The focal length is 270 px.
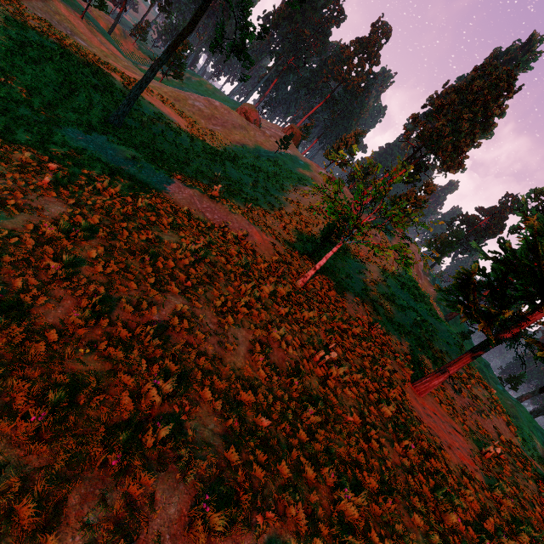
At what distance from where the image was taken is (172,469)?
4469 mm

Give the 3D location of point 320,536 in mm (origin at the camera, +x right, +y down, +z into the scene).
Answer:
(887, 4803, 4934)

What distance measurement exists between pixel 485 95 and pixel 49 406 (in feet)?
159

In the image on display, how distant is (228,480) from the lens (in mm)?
4672

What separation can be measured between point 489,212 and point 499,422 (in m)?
65.8

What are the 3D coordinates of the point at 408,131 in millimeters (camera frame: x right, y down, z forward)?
(18448, -19023, 36781)

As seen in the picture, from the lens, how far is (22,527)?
336 centimetres

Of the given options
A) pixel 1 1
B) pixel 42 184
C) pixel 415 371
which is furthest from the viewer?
pixel 1 1

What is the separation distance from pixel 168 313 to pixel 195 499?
13.0 ft

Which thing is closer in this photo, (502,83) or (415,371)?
(415,371)

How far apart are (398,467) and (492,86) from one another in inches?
1875

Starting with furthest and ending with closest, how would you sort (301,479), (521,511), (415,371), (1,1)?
(1,1) > (415,371) > (521,511) > (301,479)

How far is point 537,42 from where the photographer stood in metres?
66.9

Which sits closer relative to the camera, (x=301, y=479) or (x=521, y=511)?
(x=301, y=479)

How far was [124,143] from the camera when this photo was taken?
17594mm

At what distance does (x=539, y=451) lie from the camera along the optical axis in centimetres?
2612

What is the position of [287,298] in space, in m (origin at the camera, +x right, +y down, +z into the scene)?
(0.65, 1.11, 11.30)

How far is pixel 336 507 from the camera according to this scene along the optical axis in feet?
17.9

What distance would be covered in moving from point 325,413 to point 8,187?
11442 millimetres

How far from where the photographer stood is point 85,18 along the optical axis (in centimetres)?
3422

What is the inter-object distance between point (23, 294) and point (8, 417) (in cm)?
248

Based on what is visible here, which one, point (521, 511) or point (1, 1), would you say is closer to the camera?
point (521, 511)

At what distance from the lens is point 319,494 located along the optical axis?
5496 millimetres
